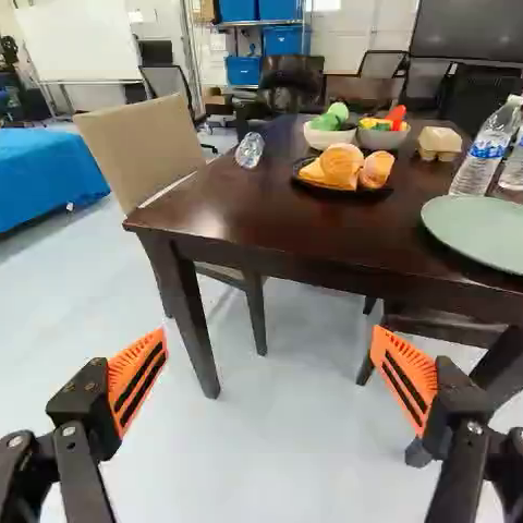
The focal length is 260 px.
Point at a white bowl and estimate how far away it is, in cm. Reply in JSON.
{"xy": [319, 141], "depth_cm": 77.7}
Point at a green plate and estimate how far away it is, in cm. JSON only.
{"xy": [509, 236], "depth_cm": 41.7}
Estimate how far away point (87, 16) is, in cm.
323.9
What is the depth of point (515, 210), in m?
0.47
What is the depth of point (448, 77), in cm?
277.5
